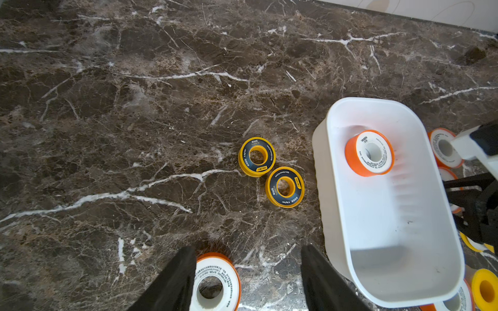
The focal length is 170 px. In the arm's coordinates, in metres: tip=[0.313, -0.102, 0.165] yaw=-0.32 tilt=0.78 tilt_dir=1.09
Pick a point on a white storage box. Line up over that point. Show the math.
White storage box: at (393, 247)
Where the gripper would land: (228, 228)
Gap right in the image ≈ 0.254 m
Gap up in the image ≈ -0.028 m
Image right, in the arm's axes = (cos(yaw), sin(yaw)) = (cos(-0.32), sin(-0.32)) = (0.949, -0.315)
Image up, in the arm's axes = (-sin(yaw), cos(yaw)) = (0.315, 0.949)
Move = gap right × image right + gap up × image up = 0.254 × (0.949, -0.315) + (-0.028) × (0.315, 0.949) = (0.232, -0.107) m
New position = tip + move = (0.313, -0.102) + (0.232, -0.107) = (0.545, -0.209) m
Distance to move = √(0.232² + (-0.107)²) = 0.255 m
Lined up to begin with (within 0.02 m)? 0.255 ≥ 0.02, so no
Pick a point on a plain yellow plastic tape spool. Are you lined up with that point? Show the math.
Plain yellow plastic tape spool: at (256, 144)
Where the gripper would land: (228, 228)
Gap right in the image ≈ 0.037 m
Gap up in the image ≈ 0.113 m
Image right, in the arm's axes = (cos(yaw), sin(yaw)) = (cos(-0.32), sin(-0.32)) = (0.949, -0.315)
Image up, in the arm's axes = (-sin(yaw), cos(yaw)) = (0.315, 0.949)
Move = gap right × image right + gap up × image up = 0.037 × (0.949, -0.315) + 0.113 × (0.315, 0.949) = (0.071, 0.096) m
New position = tip + move = (0.313, -0.102) + (0.071, 0.096) = (0.384, -0.006) m
Distance to move = √(0.071² + 0.096²) = 0.119 m
Lined up (within 0.02 m)? 0.119 ≥ 0.02, so no
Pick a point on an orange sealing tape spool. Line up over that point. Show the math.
Orange sealing tape spool: at (369, 152)
Where the gripper would land: (228, 228)
Gap right in the image ≈ 0.227 m
Gap up in the image ≈ 0.110 m
Image right, in the arm's axes = (cos(yaw), sin(yaw)) = (cos(-0.32), sin(-0.32)) = (0.949, -0.315)
Image up, in the arm's axes = (-sin(yaw), cos(yaw)) = (0.315, 0.949)
Move = gap right × image right + gap up × image up = 0.227 × (0.949, -0.315) + 0.110 × (0.315, 0.949) = (0.250, 0.033) m
New position = tip + move = (0.313, -0.102) + (0.250, 0.033) = (0.563, -0.069) m
Distance to move = √(0.250² + 0.033²) = 0.252 m
Lined up to begin with (within 0.02 m)? 0.252 ≥ 0.02, so no
